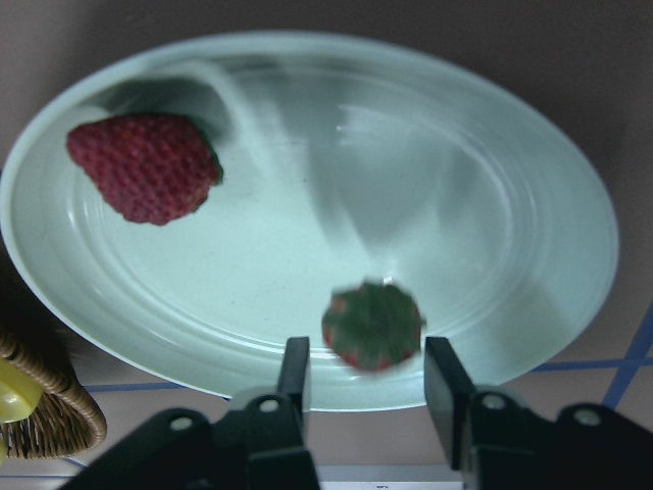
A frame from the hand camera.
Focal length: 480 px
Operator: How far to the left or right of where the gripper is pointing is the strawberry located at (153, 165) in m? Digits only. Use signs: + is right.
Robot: -0.055
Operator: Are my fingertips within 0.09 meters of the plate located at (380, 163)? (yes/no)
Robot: yes
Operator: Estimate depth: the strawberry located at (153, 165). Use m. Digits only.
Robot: 0.117
